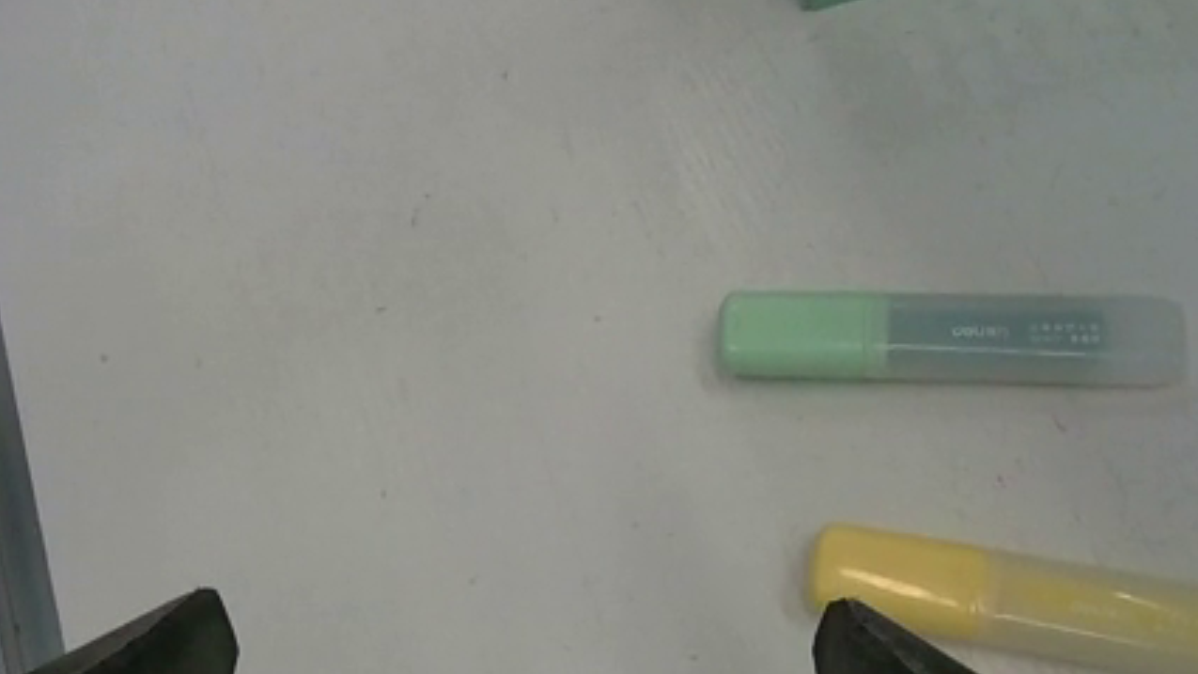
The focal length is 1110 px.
Find the real distance, not the image one, between the green highlighter at <954, 337> and the yellow highlighter at <1066, 610>.
[1] 8 cm [2] 4 cm [3] 15 cm
[1] 8 cm
Figure out the length of the green highlighter at <954, 337>.
[1] 6 cm [2] 12 cm [3] 25 cm [4] 51 cm
[2] 12 cm
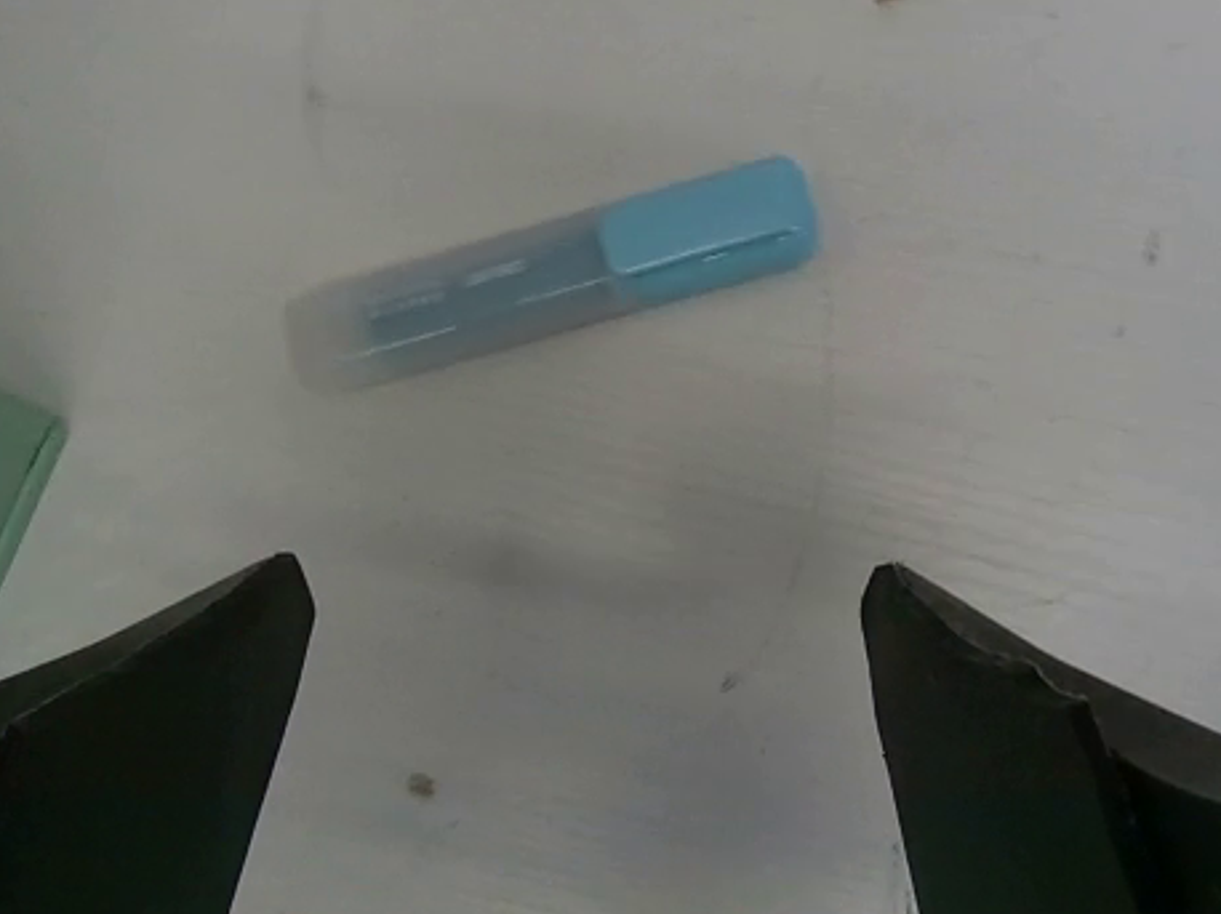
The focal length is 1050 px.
Figure out the length of the blue-capped highlighter.
[1] 9 cm [2] 12 cm
[2] 12 cm
